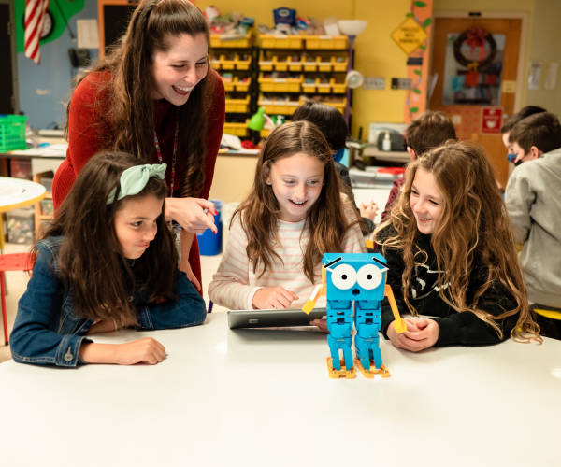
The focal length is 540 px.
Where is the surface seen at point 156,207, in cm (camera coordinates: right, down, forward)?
(-26, -5, 115)

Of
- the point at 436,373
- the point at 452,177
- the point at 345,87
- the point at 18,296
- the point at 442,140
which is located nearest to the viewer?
the point at 436,373

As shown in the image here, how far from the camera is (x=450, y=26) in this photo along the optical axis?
5.48 meters

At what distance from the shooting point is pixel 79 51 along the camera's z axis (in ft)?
17.0

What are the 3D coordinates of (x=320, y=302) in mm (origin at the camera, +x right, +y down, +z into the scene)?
(110, 190, 1487)

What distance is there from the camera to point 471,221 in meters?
1.33

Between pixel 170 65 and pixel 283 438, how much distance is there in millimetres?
921

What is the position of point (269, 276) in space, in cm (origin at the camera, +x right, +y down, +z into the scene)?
(-3, 12, 149)

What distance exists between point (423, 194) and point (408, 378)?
0.53 m

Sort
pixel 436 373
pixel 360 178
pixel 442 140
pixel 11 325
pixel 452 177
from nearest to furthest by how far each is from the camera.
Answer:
1. pixel 436 373
2. pixel 452 177
3. pixel 442 140
4. pixel 11 325
5. pixel 360 178

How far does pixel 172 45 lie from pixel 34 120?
15.1 feet

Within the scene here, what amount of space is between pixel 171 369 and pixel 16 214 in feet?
12.0

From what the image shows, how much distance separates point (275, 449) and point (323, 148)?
2.88ft

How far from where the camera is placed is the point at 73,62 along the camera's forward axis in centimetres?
520

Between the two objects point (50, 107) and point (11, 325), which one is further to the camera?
point (50, 107)

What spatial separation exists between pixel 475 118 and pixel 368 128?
1332mm

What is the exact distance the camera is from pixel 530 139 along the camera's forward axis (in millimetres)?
2395

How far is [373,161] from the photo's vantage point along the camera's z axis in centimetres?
462

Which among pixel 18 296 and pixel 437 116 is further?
pixel 18 296

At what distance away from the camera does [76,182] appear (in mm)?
1143

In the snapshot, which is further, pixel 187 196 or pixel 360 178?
pixel 360 178

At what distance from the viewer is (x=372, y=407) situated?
0.91m

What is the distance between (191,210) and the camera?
4.07ft
